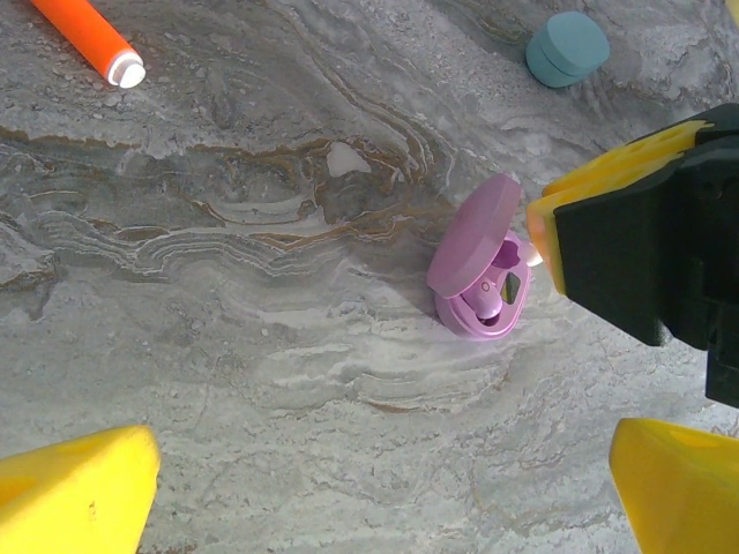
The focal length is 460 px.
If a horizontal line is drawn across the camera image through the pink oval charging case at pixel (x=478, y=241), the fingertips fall below it.
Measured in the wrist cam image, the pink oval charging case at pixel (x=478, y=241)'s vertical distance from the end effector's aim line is 1.1 centimeters up.
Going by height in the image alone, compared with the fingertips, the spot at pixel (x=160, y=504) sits lower.
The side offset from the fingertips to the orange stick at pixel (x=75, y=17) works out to 11.3 centimeters to the left.
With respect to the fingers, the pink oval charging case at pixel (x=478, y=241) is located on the right.
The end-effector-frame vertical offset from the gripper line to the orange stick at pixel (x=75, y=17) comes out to 8.7 centimeters up.
